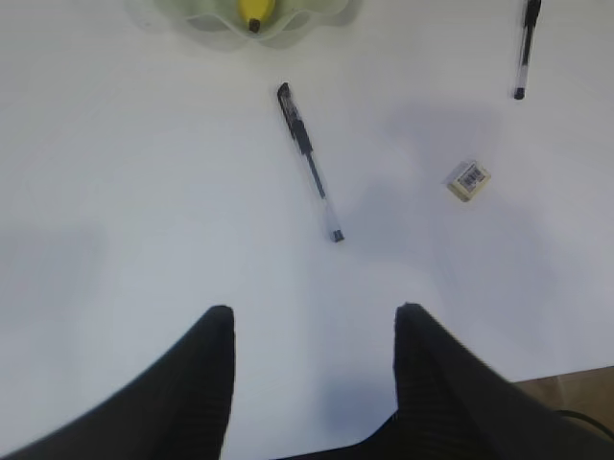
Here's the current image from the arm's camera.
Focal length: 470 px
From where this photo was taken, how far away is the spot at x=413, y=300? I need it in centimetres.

39.8

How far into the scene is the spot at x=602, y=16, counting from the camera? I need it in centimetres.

49.7

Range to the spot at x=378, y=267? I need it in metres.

0.401

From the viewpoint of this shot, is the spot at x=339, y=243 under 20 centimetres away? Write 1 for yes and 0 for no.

0

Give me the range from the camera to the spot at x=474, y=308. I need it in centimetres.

40.2

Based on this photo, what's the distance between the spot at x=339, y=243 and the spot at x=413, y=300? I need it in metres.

0.079

